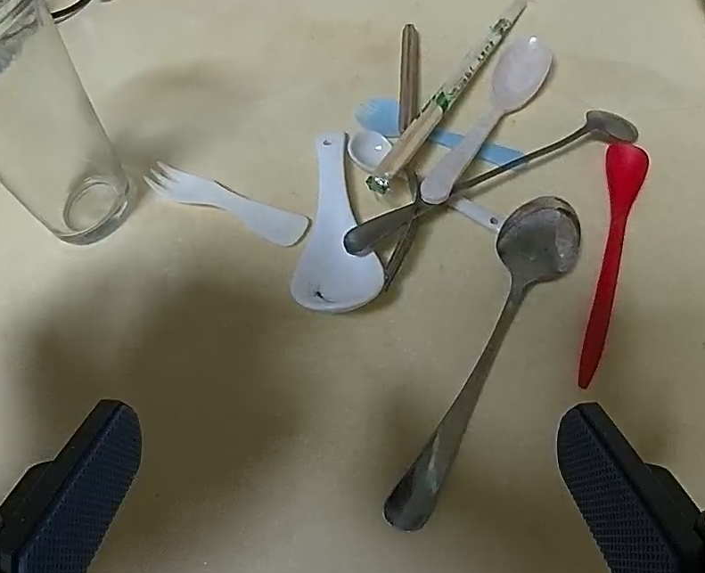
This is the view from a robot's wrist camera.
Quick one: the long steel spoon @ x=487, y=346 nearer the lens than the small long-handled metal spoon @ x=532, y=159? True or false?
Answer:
True
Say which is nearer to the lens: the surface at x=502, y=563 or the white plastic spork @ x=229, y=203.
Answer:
The surface at x=502, y=563 is closer.
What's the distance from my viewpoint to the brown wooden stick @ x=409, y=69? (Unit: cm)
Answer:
The depth is 33.8 centimetres.
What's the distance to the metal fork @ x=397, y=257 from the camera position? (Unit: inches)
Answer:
I'd estimate 10.4 inches.
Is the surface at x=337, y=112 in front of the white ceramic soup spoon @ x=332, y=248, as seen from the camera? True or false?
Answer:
False
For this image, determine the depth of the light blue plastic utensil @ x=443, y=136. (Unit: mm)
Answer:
Roughly 309 millimetres from the viewpoint.
